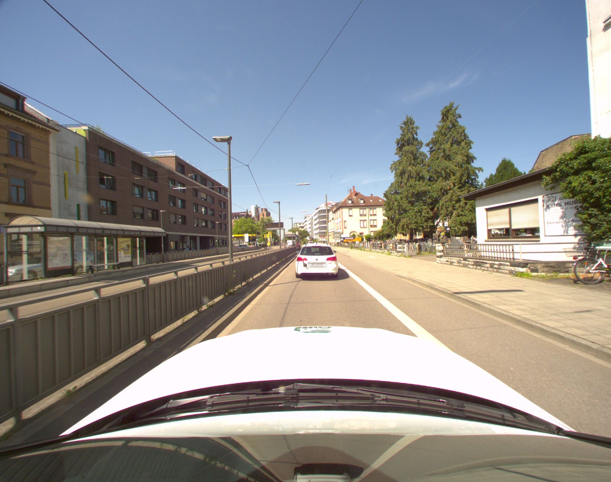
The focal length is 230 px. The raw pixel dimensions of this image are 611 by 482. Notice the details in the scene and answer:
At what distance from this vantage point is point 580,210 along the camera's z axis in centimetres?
686

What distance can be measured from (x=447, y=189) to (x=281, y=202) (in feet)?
65.5

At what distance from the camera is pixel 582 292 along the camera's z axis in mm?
5295

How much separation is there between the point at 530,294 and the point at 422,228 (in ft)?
82.0

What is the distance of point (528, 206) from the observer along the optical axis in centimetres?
907

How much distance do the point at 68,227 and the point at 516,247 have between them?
67.5 ft

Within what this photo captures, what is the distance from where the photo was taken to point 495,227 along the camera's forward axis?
426 inches

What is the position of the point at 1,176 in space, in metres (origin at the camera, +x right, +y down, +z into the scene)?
(-23.36, -4.74, 17.33)

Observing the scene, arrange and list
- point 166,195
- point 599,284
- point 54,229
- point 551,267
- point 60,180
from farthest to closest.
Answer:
point 166,195
point 60,180
point 54,229
point 551,267
point 599,284

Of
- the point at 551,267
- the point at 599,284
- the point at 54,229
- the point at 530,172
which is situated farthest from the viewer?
the point at 54,229

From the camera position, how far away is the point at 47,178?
20.3 m

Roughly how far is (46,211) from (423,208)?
36542 millimetres

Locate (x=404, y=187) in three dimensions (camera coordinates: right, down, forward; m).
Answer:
(10.67, -5.76, 25.74)

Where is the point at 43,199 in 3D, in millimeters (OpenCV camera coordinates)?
(-23302, -3455, 20005)

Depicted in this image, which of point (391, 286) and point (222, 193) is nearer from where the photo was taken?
point (391, 286)

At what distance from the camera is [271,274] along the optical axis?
9968mm

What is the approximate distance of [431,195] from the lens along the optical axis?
25.8 m

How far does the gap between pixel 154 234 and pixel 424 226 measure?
26.5 meters

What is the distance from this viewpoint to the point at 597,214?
637 centimetres

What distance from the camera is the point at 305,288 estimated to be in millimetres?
7302

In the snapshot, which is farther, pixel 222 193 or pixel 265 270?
pixel 222 193

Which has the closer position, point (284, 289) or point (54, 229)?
point (284, 289)

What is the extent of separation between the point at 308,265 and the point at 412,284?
3608mm
